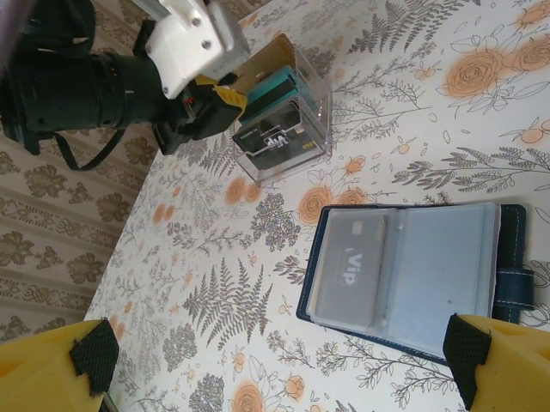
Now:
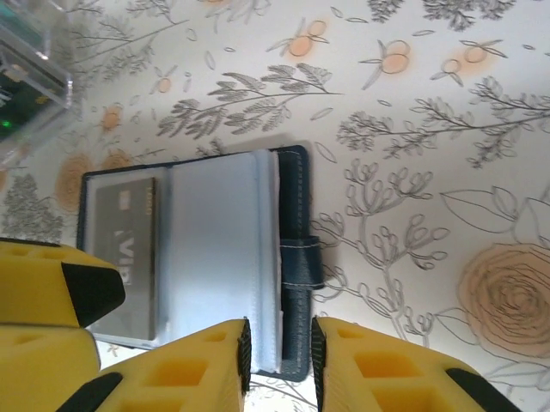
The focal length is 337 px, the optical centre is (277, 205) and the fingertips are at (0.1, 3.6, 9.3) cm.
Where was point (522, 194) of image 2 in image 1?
out of view
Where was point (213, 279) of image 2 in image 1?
[433, 290]
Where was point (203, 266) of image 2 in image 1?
[424, 281]
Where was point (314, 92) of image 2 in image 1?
[539, 170]
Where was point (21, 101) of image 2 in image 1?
[292, 145]
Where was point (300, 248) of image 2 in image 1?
[516, 274]
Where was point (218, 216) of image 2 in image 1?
[443, 246]
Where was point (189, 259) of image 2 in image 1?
[412, 275]
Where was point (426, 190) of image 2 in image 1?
out of view
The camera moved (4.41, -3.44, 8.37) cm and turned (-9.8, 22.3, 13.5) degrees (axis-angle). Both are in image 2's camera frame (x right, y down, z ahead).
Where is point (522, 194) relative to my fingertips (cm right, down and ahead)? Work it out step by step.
Same point in image 1: out of view, so can't triangulate
Depth: about 11.8 cm
Right of the camera = (x - centre x) * depth / focal length = (522 - 277) * 11.8 / 337 = 8.6 cm
Down from the camera = (y - centre y) * depth / focal length = (194 - 205) * 11.8 / 337 = -0.4 cm
Offset = (right, down, depth) - fingertips = (8.6, -0.4, 11.8) - (0.1, 3.6, 9.3) = (8.5, -4.0, 2.5) cm
If I closed now, would that point be between the fingertips? no
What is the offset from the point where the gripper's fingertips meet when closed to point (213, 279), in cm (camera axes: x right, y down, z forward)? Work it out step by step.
Same point in image 1: (433, 290)
Lens distortion: small
With the camera's turn undone = (433, 290) rotated by (9.8, -22.3, -13.5) degrees = (298, 206)
Disparity in x = 298 - 213 = 85 px
Pixels from centre = 298 - 277 = 21 px
Depth = (focal length * move right - pixels from centre * move ahead) / disparity = (337 * 4.41 - 21 * 8.37) / 85 = (1486.17 - 175.77) / 85 = 1310.4 / 85 = 15.4 cm
Right of the camera = (x - centre x) * depth / focal length = (213 - 277) * 15.4 / 337 = -2.9 cm
Down from the camera = (y - centre y) * depth / focal length = (279 - 205) * 15.4 / 337 = 3.4 cm
Offset = (right, down, depth) - fingertips = (-2.9, 3.4, 15.4) - (0.1, 3.6, 9.3) = (-3.0, -0.2, 6.1) cm
If I closed now, would that point be between the fingertips? no
